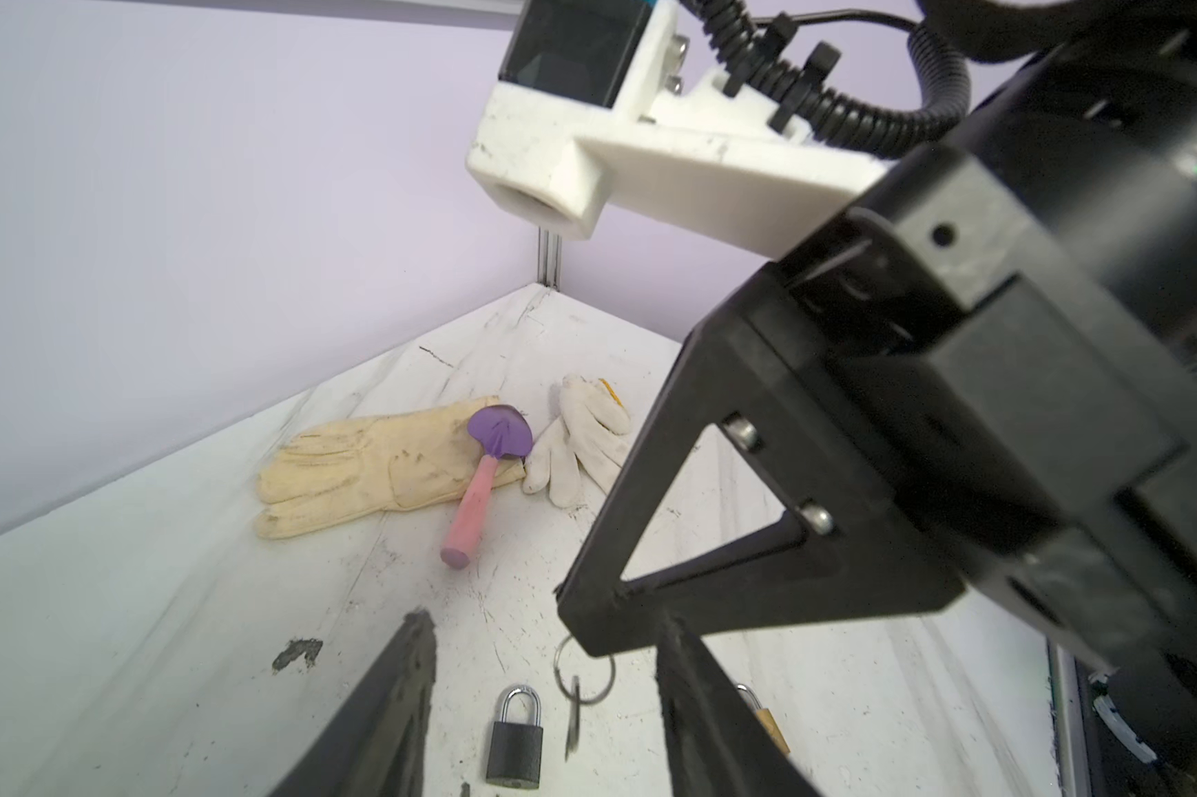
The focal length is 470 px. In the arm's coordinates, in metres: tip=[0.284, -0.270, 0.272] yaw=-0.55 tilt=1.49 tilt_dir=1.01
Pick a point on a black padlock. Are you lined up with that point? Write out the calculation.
Black padlock: pixel (514, 739)
Spot straight below the gripper: below the picture
Error right in the picture ≈ -0.012 m
Error up in the picture ≈ 0.084 m
Picture right, in the arm's axes = (cos(yaw), sin(yaw)) = (cos(-0.55), sin(-0.55)) = (0.853, -0.523)
Picture up, in the arm's axes = (-sin(yaw), cos(yaw)) = (0.523, 0.853)
Move = error right · picture right + error up · picture up = -0.012 · (0.853, -0.523) + 0.084 · (0.523, 0.853) = (0.034, 0.078) m
New position = tip + move = (0.284, -0.270) + (0.034, 0.078) = (0.318, -0.192) m
Length of the move = √(0.034² + 0.078²) = 0.085 m
Lined up (within 0.02 m)? 0.085 ≥ 0.02, so no
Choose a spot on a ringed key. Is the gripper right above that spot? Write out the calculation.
Ringed key: pixel (574, 718)
Spot straight below the gripper: below the picture
Error right in the picture ≈ 0.027 m
Error up in the picture ≈ 0.100 m
Picture right, in the arm's axes = (cos(yaw), sin(yaw)) = (cos(-0.55), sin(-0.55)) = (0.853, -0.523)
Picture up, in the arm's axes = (-sin(yaw), cos(yaw)) = (0.523, 0.853)
Move = error right · picture right + error up · picture up = 0.027 · (0.853, -0.523) + 0.100 · (0.523, 0.853) = (0.075, 0.071) m
New position = tip + move = (0.284, -0.270) + (0.075, 0.071) = (0.359, -0.199) m
Length of the move = √(0.075² + 0.071²) = 0.103 m
Lined up (within 0.02 m)? 0.103 ≥ 0.02, so no
